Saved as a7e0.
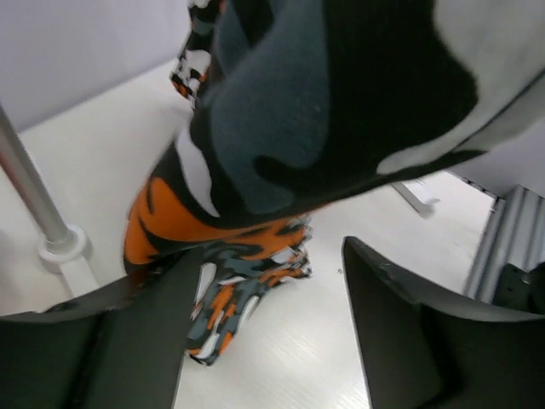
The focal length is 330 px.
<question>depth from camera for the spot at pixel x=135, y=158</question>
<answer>21.5 inches.</answer>
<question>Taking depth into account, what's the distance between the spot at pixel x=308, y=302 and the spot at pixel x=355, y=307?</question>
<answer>12.4 inches.</answer>
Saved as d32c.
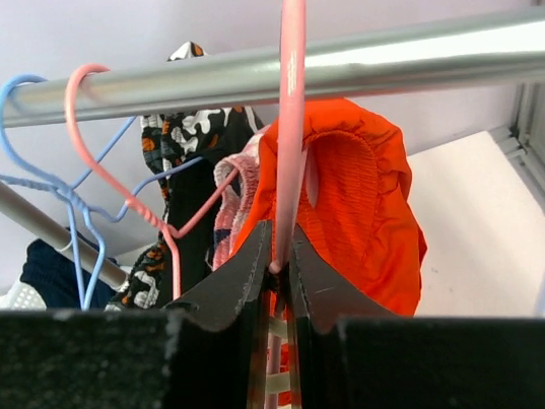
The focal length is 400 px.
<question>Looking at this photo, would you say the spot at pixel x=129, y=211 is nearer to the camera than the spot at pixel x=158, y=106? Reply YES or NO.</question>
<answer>NO.</answer>
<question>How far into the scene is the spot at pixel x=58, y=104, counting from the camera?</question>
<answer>7.0 inches.</answer>
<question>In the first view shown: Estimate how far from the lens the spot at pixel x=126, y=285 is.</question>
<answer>3.6 inches.</answer>
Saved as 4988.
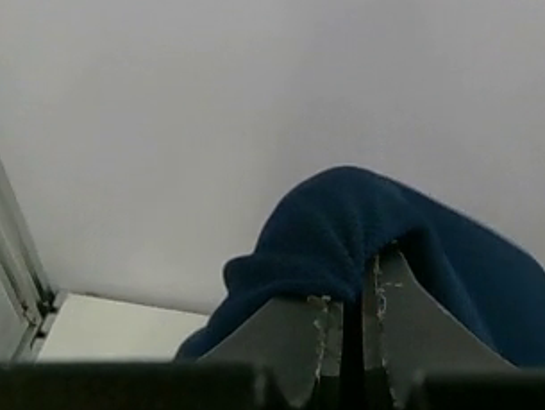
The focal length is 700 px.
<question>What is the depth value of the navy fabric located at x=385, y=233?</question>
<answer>4.8 inches.</answer>
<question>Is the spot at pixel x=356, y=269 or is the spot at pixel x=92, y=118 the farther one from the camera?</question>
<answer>The spot at pixel x=92, y=118.</answer>
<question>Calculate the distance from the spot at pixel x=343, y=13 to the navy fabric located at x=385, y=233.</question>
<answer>13.2 inches.</answer>
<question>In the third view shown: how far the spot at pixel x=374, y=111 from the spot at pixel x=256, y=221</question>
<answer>6.9 inches.</answer>
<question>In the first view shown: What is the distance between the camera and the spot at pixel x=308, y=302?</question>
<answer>17.3 inches.</answer>
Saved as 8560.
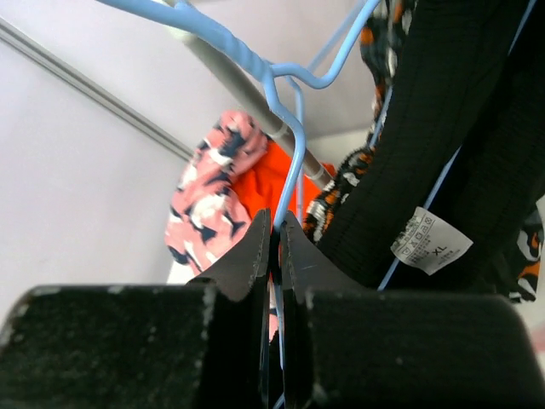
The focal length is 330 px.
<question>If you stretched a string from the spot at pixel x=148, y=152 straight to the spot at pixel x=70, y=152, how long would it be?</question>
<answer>8.0 inches.</answer>
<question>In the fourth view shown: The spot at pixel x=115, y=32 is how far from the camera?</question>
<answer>22.4 inches.</answer>
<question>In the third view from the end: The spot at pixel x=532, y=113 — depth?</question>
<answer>24.8 inches.</answer>
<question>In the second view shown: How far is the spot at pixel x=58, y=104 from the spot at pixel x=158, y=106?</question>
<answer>2.2 inches.</answer>
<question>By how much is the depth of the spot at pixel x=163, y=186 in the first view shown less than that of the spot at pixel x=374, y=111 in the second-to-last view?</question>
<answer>16.3 inches.</answer>
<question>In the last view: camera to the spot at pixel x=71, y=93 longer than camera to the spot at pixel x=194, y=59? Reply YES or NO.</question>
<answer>YES.</answer>
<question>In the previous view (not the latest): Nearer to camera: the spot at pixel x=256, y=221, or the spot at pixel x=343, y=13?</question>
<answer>The spot at pixel x=343, y=13.</answer>
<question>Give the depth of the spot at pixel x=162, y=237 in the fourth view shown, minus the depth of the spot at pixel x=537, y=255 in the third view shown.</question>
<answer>14.2 inches.</answer>
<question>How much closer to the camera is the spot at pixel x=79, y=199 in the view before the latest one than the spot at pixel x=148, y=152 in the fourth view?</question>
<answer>10.5 inches.</answer>
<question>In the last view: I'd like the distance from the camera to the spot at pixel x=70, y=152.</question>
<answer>29.8 inches.</answer>
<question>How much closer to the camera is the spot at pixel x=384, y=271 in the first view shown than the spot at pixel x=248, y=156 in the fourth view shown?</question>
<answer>18.0 inches.</answer>
